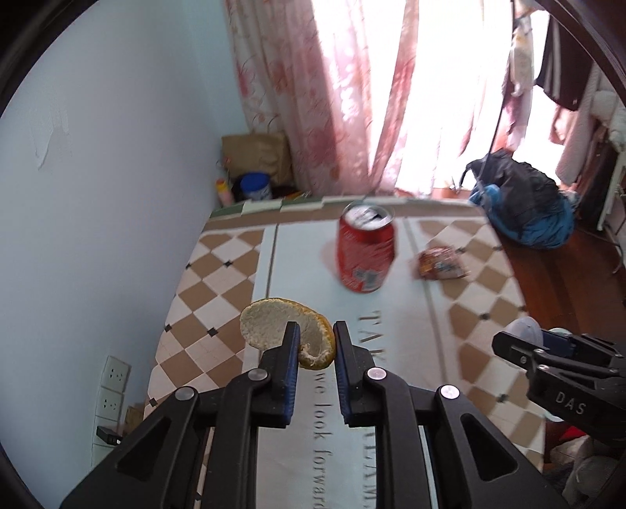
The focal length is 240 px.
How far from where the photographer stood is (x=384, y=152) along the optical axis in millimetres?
890

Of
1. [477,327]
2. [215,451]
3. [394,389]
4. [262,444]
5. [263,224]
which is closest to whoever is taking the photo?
[215,451]

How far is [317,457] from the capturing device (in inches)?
8.06

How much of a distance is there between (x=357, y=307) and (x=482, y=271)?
219 millimetres

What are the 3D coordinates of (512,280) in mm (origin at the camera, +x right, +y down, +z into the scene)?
(332, 26, 300)

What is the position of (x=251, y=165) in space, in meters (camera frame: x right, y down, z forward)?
(-0.297, -0.475, 1.037)

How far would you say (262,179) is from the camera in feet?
3.38

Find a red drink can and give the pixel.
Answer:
(366, 249)

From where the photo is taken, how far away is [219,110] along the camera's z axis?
87.2 cm

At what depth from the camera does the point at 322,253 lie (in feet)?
1.25

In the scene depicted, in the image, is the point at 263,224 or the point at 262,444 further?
the point at 263,224

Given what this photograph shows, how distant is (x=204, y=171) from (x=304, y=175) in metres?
0.44

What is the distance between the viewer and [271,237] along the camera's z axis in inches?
16.41

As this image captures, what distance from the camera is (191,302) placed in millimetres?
351

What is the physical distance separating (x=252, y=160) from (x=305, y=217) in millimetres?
762

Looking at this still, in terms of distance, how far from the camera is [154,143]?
56.1 cm

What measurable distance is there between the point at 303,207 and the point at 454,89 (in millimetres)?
862

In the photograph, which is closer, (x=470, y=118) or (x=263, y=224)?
(x=263, y=224)
